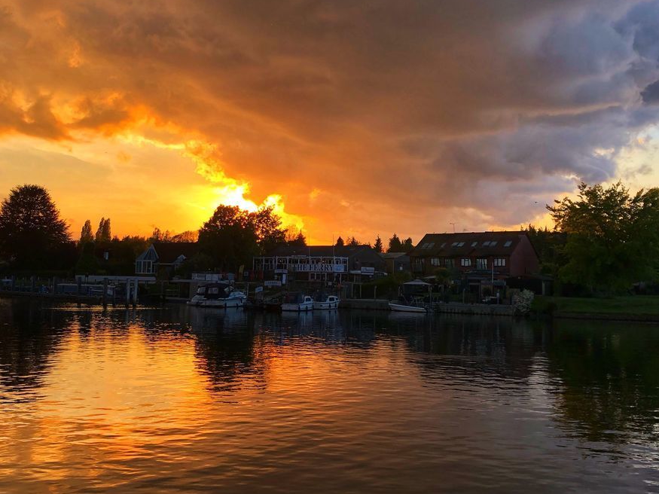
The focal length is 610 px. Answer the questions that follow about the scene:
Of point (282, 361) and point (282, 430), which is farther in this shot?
point (282, 361)

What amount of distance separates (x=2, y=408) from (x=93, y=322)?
46021 mm

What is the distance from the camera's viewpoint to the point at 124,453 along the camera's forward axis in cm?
1853

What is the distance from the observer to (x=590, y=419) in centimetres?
2512

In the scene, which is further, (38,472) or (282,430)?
(282,430)

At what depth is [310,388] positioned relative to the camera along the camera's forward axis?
30369 millimetres

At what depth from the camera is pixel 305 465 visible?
17.8 metres

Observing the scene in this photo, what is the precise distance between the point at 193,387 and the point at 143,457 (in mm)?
11674

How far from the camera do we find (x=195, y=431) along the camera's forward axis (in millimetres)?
21498

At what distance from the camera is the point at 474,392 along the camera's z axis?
3019 centimetres

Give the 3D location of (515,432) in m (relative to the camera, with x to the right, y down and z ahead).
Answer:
(6.67, 6.66, 22.22)

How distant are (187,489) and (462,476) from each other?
7.41 m

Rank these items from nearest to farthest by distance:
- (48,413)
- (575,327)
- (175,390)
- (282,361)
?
1. (48,413)
2. (175,390)
3. (282,361)
4. (575,327)

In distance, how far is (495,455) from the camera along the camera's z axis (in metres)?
19.3

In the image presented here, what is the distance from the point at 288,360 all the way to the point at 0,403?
19.3 metres

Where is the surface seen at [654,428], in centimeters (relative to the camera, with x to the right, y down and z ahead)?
(1235, 691, 2355)

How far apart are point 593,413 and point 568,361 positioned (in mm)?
17980

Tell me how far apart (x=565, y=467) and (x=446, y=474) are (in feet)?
12.3

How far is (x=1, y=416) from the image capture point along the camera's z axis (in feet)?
73.9

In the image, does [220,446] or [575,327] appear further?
[575,327]

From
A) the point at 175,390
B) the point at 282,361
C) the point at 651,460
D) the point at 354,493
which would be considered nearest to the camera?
the point at 354,493

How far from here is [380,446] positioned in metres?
20.1

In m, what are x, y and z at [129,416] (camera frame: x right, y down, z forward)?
(-7.65, 6.49, 23.62)
